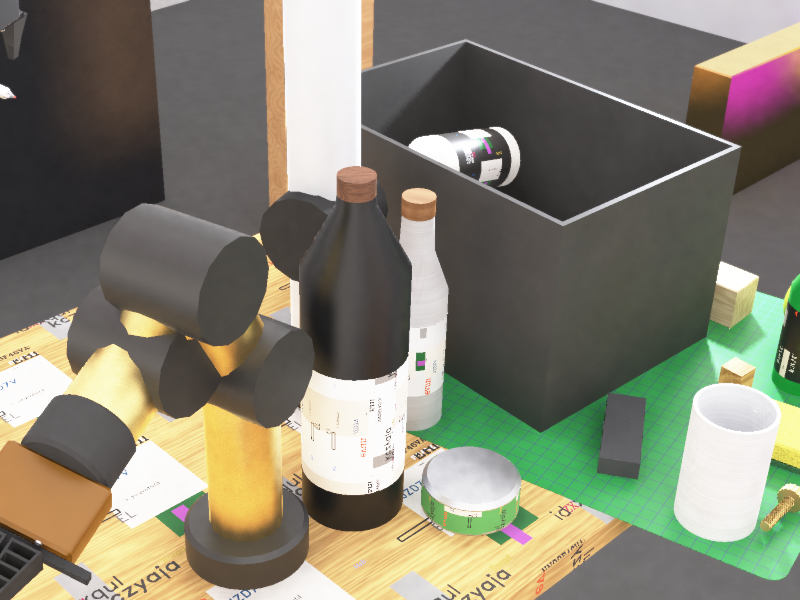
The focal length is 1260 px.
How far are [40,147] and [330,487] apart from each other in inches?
96.29

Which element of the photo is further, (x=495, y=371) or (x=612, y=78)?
(x=612, y=78)

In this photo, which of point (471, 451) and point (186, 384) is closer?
point (186, 384)

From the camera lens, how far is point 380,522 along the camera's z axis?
107.0 centimetres

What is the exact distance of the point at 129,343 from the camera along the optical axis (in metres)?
0.854

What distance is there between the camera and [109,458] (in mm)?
818

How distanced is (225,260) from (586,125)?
649 millimetres

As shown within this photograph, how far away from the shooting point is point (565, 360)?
1.166m

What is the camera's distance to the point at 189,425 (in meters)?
1.184

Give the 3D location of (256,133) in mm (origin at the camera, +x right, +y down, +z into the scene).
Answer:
(-460, -534, 4054)

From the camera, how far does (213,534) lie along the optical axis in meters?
1.006

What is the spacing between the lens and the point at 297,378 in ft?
3.095

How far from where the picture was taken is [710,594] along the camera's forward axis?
2.342m

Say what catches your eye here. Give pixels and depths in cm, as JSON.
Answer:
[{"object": "bottle", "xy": [355, 361], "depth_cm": 97.5}, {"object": "can", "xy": [470, 491], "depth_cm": 106.0}]

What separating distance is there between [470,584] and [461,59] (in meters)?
0.676

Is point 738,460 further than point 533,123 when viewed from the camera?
No

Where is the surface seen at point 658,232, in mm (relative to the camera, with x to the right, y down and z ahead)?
(242, -63, 1185)

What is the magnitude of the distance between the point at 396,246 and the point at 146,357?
0.219 metres
